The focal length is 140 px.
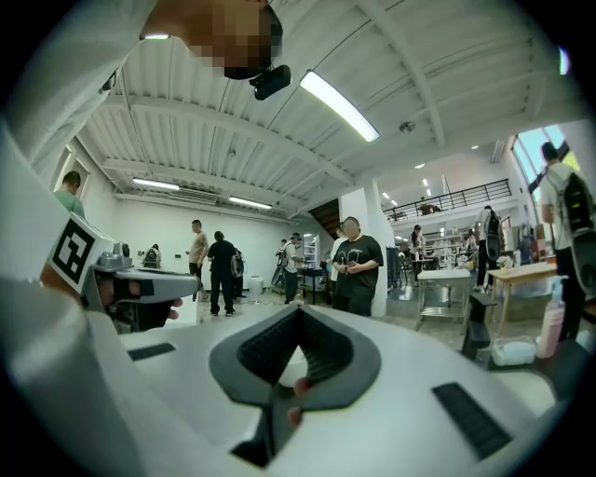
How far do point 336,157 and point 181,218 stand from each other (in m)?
4.01

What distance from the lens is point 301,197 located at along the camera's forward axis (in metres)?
3.63

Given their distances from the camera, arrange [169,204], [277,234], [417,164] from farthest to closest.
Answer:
[277,234], [169,204], [417,164]

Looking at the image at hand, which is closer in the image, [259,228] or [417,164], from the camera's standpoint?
[417,164]

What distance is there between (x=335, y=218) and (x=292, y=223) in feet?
4.90

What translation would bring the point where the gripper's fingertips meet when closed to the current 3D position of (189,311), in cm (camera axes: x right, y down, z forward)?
(-87.5, 54.8, 78.4)

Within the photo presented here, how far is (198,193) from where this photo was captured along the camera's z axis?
2.96 meters

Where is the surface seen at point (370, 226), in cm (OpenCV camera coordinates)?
(128.1, -19.0, 235.1)

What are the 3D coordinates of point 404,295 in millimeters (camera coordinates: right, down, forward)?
(1851, 1020, 2009)

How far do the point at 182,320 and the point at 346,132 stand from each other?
264.9 centimetres

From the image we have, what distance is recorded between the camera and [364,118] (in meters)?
1.11

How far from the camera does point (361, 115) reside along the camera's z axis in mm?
1075

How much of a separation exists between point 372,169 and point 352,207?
0.86 meters

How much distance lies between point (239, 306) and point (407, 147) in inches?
164.38

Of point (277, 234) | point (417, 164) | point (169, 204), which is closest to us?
point (417, 164)

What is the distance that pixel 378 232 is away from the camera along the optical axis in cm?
222.0

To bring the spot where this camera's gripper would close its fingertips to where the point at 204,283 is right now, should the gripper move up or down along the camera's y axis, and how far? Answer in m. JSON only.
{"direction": "down", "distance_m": 1.195}

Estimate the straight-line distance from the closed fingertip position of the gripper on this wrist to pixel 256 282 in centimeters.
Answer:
404.7

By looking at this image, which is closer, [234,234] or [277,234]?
[234,234]

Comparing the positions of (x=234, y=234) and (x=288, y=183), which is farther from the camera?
(x=234, y=234)

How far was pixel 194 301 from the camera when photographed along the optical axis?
1133 mm

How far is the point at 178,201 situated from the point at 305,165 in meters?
3.28

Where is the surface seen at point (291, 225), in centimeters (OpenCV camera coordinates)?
(-26.5, -40.4, 489.5)

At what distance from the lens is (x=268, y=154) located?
2.09 metres

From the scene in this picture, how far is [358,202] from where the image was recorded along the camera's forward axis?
2.68 meters

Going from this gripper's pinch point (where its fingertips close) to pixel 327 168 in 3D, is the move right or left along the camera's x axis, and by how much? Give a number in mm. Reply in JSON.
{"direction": "right", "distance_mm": 497}

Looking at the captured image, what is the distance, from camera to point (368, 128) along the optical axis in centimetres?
121.6
